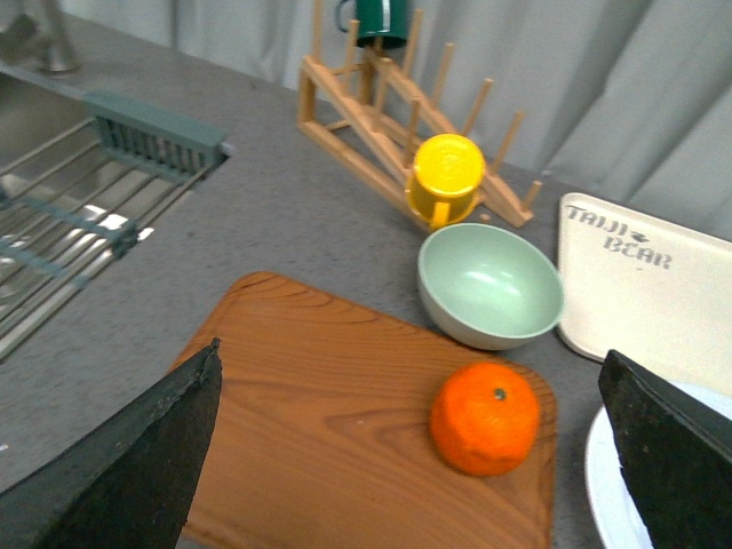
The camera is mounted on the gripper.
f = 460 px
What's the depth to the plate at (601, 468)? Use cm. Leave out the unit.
33.3

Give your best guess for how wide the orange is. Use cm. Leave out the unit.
6.8

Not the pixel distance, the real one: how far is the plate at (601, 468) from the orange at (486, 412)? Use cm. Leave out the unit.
11.6

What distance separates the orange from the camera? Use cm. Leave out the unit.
29.3

